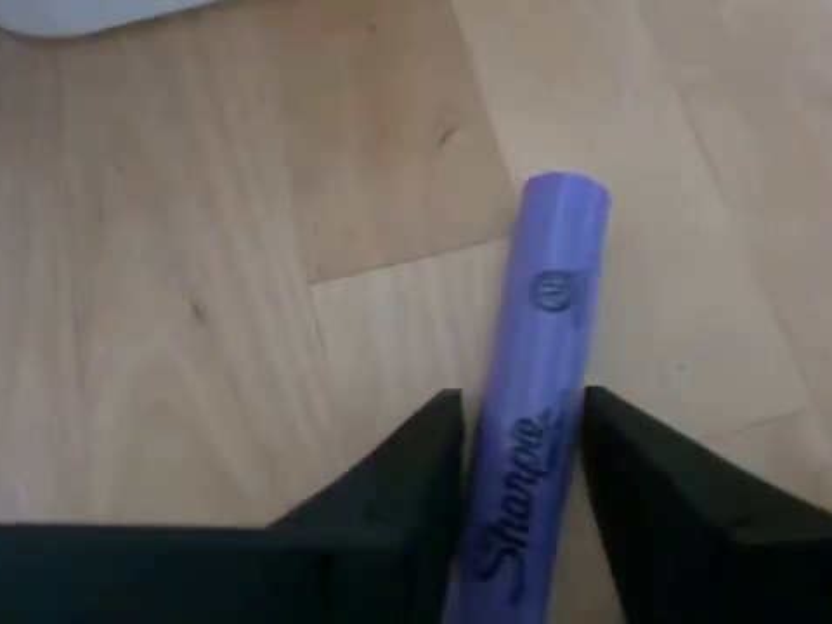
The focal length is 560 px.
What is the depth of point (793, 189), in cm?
11.7
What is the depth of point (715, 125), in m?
0.118
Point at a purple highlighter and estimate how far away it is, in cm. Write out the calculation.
Location: (550, 297)
Opposite edges: (485, 393), (579, 409)
Span in pixels = sqrt((579 - 485)^2 + (409 - 393)^2) = 95 px
Actual span ≈ 1.6 cm
Distance from the camera = focal length * actual span / span in pixels = 560 * 1.6 / 95 = 9.4 cm
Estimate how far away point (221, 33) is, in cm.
11.0
